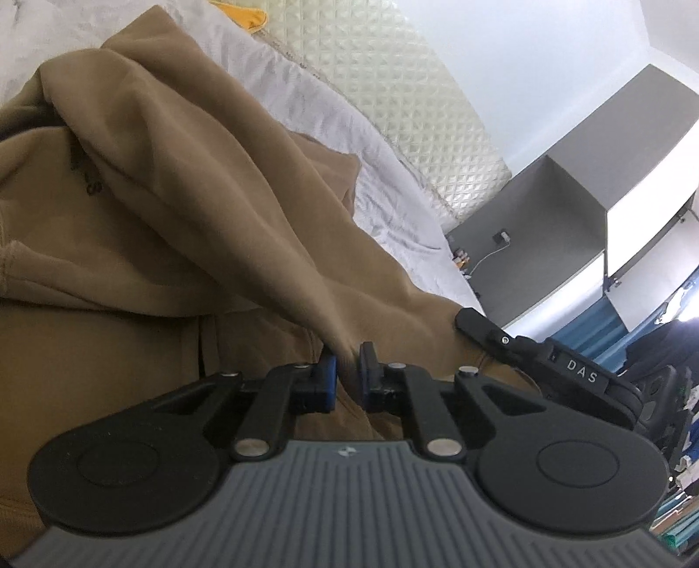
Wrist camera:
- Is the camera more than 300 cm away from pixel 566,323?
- No.
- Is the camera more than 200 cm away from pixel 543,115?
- No.
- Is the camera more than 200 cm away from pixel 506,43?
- No.
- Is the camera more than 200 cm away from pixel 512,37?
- No.
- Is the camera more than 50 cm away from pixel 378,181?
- Yes.
